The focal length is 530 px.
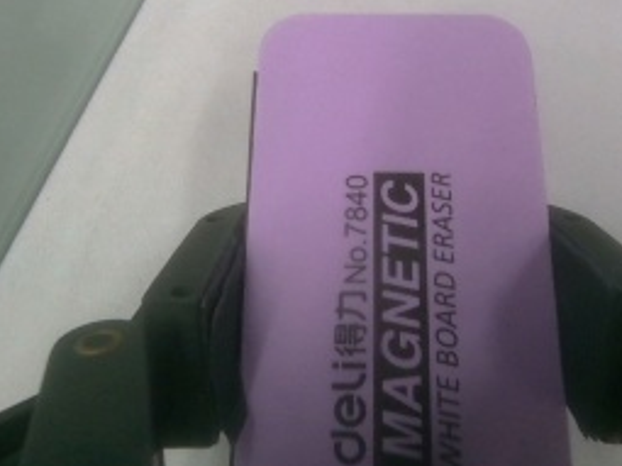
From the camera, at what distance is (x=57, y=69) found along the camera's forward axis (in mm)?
118

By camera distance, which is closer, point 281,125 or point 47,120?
point 281,125

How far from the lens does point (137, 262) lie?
118 mm

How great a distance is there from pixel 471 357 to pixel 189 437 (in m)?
0.04

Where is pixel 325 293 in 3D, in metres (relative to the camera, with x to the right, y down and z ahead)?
(0.002, 0.009, 0.076)

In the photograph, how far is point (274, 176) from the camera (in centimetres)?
8.1

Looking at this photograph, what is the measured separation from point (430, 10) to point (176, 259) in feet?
0.30

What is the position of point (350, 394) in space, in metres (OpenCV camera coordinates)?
(0.005, 0.022, 0.073)

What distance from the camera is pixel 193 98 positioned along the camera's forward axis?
0.12 m

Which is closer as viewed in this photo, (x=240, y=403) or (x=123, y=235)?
(x=240, y=403)

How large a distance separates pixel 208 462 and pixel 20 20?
0.10 metres

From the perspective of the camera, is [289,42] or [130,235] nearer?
[289,42]

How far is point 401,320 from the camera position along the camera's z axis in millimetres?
75

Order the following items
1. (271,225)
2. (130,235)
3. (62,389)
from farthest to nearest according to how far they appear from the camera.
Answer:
(130,235), (271,225), (62,389)

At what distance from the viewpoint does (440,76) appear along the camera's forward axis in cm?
8.3

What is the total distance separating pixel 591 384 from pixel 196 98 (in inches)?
3.94

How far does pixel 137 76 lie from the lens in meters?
0.13

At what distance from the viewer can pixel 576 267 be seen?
0.07 metres

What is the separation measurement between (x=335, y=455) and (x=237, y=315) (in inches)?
0.90

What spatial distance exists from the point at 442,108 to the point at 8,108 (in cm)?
8.9

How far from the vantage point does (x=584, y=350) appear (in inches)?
2.75

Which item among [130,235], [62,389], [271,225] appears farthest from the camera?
[130,235]

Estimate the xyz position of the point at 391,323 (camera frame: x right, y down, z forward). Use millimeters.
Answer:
(11, 13, 75)
